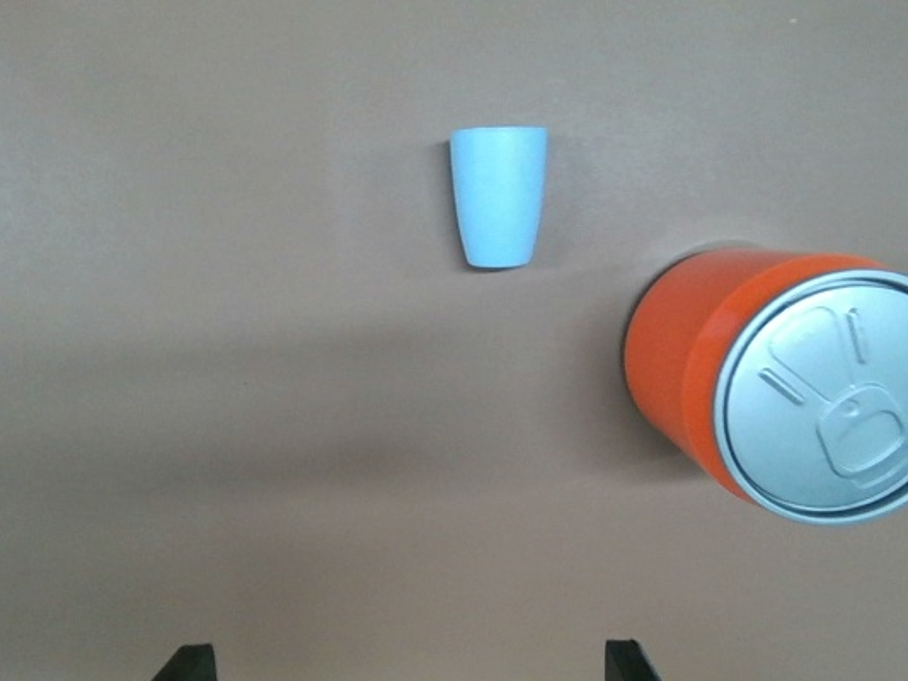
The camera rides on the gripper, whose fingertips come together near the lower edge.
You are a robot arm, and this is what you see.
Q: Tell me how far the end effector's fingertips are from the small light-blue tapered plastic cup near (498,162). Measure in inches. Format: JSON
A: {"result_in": 16.9}
